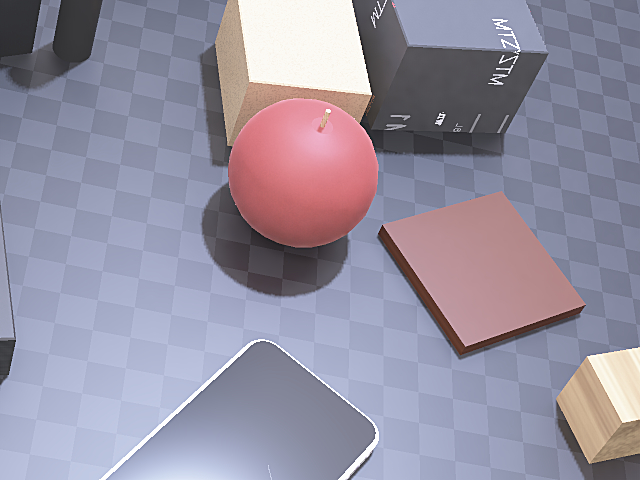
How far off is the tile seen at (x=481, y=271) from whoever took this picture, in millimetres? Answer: About 721 mm.
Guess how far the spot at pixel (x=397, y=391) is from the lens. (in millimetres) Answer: It's 668 mm away.
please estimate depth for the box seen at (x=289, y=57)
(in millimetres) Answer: It's about 720 mm away.
